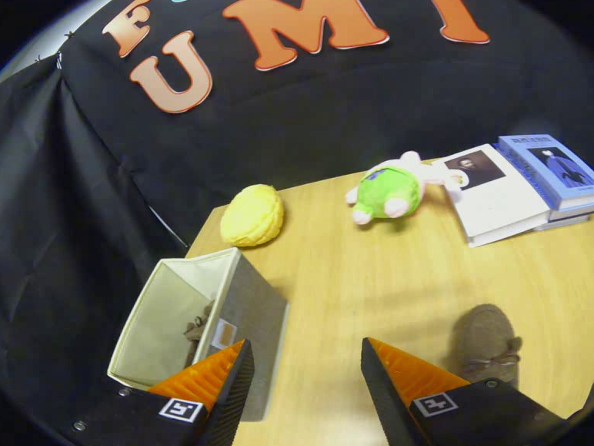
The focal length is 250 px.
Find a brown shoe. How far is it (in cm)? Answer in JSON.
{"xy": [487, 341], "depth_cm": 20.2}
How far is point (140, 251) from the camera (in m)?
0.834
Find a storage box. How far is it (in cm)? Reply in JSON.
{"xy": [212, 323], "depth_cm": 24.4}
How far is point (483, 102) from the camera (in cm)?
45.5
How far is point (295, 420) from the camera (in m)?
0.270
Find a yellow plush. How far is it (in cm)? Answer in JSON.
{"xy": [251, 215], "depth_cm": 53.8}
